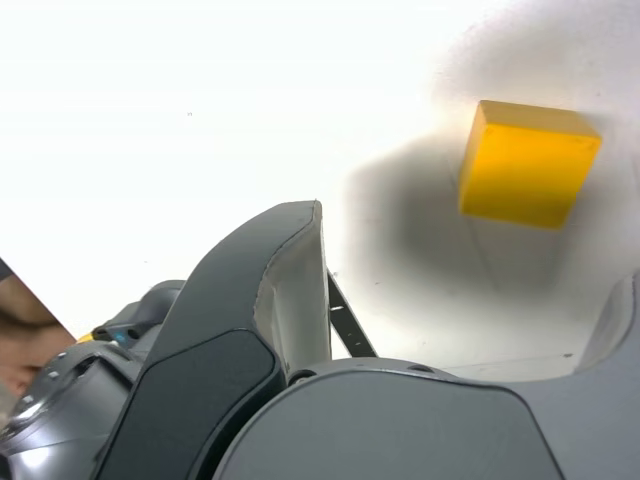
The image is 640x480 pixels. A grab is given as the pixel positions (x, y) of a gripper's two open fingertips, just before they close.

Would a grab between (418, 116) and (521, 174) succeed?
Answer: No

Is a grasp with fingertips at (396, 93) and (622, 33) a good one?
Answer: No

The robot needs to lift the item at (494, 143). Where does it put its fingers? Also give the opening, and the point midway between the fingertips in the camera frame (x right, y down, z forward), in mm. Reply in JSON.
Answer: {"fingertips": [[420, 172], [628, 113]], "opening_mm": 84, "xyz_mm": [88, -42, 174]}

